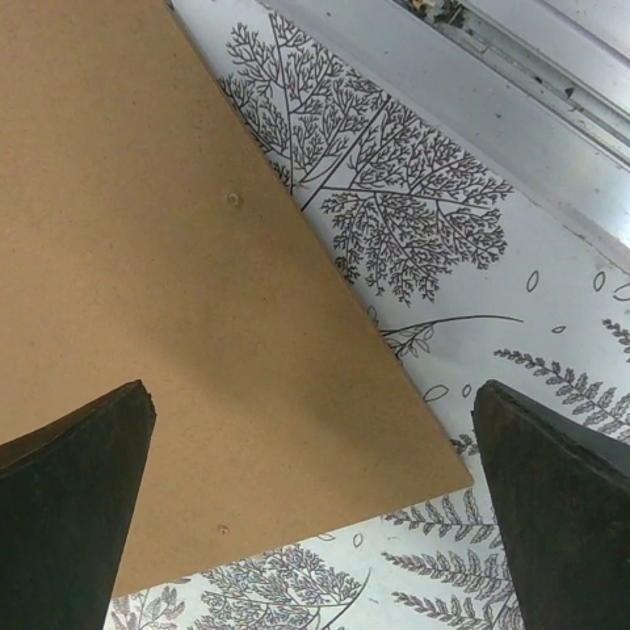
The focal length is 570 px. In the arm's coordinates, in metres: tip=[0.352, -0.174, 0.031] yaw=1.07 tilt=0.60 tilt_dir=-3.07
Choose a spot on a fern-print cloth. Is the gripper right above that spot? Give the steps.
Fern-print cloth: at (499, 302)
Spot straight below the gripper: (342, 351)
Gap right in the picture ≈ 0.044 m
Gap up in the picture ≈ 0.020 m
Picture right, in the arm's axes = (cos(yaw), sin(yaw)) = (cos(1.07), sin(1.07)) = (0.480, 0.877)
Picture up, in the arm's axes = (-sin(yaw), cos(yaw)) = (-0.877, 0.480)
Move = gap right × picture right + gap up × picture up = 0.044 × (0.480, 0.877) + 0.020 × (-0.877, 0.480) = (0.004, 0.048) m
New position = tip + move = (0.352, -0.174) + (0.004, 0.048) = (0.356, -0.126) m
Length of the move = √(0.004² + 0.048²) = 0.048 m
Lined up (within 0.02 m)? 0.048 ≥ 0.02, so no
